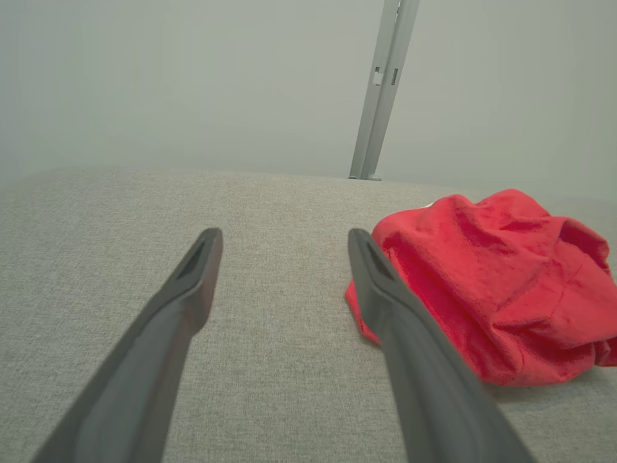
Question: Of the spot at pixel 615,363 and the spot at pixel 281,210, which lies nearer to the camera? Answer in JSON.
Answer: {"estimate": "spot at pixel 615,363"}

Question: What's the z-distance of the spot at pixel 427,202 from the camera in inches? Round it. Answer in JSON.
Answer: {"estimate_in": 18}

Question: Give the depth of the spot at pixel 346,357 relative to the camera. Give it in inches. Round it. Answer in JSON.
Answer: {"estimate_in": 9}

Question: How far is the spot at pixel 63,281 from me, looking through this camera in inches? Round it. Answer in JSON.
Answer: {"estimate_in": 9}

